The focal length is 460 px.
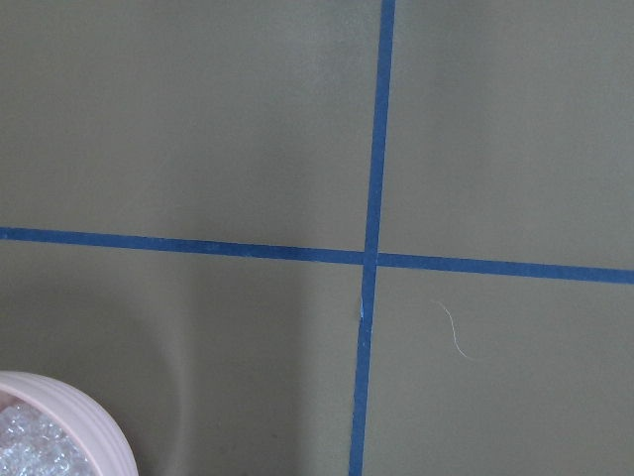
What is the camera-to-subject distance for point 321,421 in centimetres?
34.7

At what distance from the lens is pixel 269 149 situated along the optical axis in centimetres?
35.2

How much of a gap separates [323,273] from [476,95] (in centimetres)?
17.5

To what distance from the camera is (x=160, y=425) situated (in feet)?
1.162

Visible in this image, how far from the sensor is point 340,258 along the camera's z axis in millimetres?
347

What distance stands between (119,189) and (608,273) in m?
0.374

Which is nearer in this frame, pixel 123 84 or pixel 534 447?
pixel 534 447

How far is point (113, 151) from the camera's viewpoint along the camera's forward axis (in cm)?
36.0

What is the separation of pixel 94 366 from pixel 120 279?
71mm

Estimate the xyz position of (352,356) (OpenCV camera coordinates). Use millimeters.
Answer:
(26, 91, 346)

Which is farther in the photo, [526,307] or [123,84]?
[123,84]

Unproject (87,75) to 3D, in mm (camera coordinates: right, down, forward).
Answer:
(-182, -127, 362)

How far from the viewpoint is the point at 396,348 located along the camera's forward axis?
13.53 inches

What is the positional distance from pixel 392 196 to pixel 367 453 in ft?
0.636

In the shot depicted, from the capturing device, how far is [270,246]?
350 millimetres

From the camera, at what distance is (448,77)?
0.343m

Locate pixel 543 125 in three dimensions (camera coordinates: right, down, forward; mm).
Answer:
(166, -82, 338)

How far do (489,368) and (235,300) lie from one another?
0.647 ft

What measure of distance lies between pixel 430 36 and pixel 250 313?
0.822 feet

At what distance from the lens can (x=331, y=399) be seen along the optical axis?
0.346 meters
